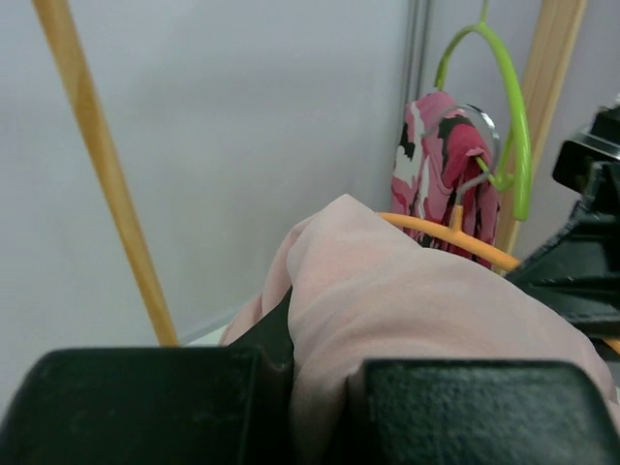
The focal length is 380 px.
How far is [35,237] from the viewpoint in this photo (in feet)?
1.593

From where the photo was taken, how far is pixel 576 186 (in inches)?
10.63

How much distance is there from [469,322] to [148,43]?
1.713ft

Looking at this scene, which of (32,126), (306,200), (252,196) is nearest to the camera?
(32,126)

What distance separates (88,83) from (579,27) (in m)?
0.569

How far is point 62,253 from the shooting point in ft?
1.684

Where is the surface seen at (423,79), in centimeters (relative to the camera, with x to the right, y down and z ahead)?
(21.4, -30.1, 73.9)

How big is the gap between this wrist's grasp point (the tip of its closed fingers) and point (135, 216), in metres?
0.216

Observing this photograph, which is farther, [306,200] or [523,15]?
[306,200]

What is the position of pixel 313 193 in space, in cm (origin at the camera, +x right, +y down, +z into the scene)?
(-0.3, -7.7, 73.6)

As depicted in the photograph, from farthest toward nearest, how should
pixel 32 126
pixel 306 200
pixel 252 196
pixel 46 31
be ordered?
pixel 306 200 → pixel 252 196 → pixel 32 126 → pixel 46 31

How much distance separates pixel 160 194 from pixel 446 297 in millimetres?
545

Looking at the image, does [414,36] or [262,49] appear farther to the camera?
[414,36]

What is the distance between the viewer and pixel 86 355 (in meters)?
0.034

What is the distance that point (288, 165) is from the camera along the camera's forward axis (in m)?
0.671

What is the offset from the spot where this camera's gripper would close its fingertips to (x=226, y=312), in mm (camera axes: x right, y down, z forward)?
(-174, 136, 589)

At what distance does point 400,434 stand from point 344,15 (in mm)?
687

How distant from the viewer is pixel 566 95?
0.534 m

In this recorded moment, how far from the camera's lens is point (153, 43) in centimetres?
46.9

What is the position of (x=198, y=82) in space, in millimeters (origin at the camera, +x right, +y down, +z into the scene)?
(-162, -208, 521)

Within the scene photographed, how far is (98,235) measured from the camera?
20.90 inches

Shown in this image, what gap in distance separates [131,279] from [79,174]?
18.3 centimetres

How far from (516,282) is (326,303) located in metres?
0.157

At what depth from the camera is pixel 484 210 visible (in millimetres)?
464

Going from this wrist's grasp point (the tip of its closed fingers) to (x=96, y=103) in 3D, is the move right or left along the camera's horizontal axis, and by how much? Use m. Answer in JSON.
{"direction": "left", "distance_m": 0.148}

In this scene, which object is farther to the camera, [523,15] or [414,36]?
[414,36]

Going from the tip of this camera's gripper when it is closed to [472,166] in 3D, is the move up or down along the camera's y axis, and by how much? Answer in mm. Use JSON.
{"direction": "up", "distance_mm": 101}
